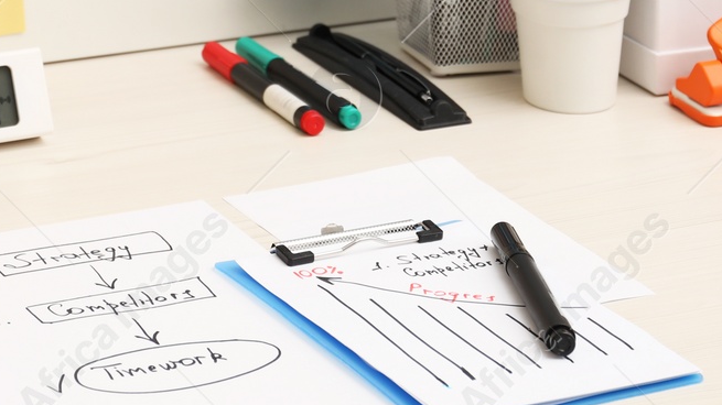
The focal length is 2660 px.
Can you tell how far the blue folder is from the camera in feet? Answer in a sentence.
The range from the camera to the blue folder is 4.2 ft.

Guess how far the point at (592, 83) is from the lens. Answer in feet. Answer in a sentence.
In this image, the depth of the point at (592, 83) is roughly 5.2 ft.

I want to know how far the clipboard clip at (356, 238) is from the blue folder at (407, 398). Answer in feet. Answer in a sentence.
The 3D distance between the clipboard clip at (356, 238) and the blue folder at (407, 398) comes to 0.5 ft.

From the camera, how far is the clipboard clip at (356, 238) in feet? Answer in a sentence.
The distance from the camera to the clipboard clip at (356, 238) comes out to 4.7 ft.

